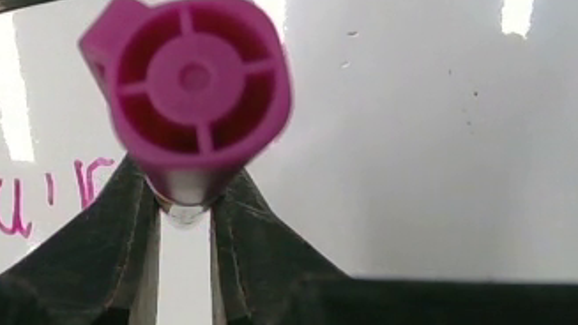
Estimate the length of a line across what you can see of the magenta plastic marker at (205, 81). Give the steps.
Real span ≈ 1.6 cm
Edges: (113, 121), (282, 49)
Span in the image = sqrt((282 - 113)^2 + (121 - 49)^2) = 184 px
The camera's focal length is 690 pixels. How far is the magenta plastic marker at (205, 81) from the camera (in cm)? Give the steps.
Depth = focal length * real span / span in the image = 690 * 1.6 / 184 = 6.0 cm
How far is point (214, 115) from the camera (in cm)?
6.0
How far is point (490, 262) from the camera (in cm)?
21.3
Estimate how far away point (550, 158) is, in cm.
20.8
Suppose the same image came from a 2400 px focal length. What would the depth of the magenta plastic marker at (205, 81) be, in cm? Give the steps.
Depth = focal length * real span / span in the image = 2400 * 1.6 / 184 = 20.9 cm
